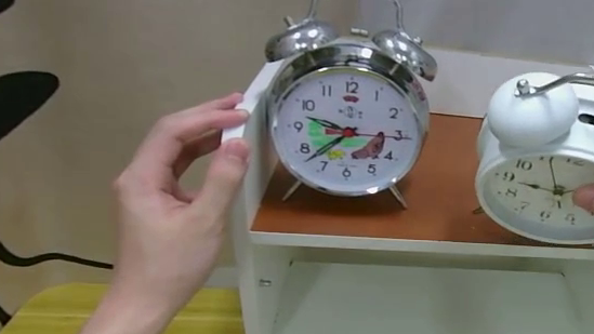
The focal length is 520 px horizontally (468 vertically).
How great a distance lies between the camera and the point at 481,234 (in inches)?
14.08

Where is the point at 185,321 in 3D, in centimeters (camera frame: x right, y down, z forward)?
(-13.4, 21.5, 70.2)

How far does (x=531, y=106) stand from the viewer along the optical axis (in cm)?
24.3

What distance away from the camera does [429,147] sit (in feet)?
1.509

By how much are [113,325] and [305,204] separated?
0.139 meters

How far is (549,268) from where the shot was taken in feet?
1.702

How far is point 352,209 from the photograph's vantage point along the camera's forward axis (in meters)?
0.383

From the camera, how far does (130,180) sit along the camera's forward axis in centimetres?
32.7

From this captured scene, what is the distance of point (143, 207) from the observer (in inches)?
12.69

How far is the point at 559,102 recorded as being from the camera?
9.41 inches

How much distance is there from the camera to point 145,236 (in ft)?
1.052

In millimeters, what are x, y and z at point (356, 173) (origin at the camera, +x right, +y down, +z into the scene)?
(40, 4, 370)

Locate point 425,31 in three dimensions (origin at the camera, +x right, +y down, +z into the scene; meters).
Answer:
(0.131, -0.157, 0.542)

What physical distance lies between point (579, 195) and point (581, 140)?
3.4 centimetres
